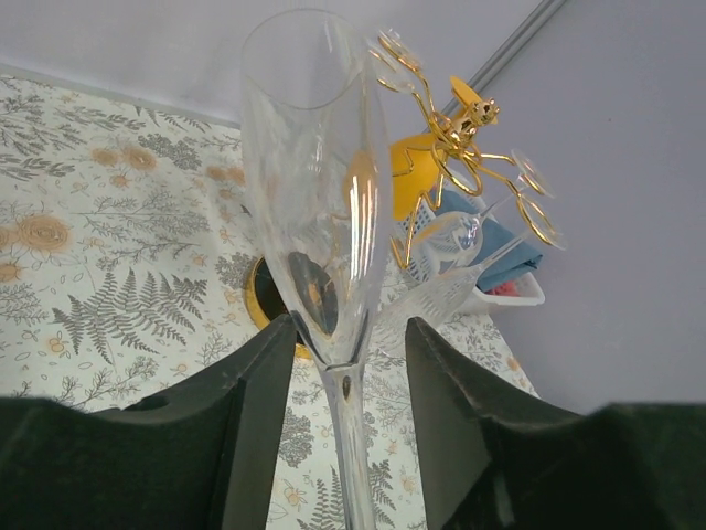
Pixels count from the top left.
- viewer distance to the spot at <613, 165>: 771 mm
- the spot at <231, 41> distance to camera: 621 mm
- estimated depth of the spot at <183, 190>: 561 mm
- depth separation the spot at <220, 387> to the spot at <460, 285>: 329 mm
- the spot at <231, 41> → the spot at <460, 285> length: 495 mm
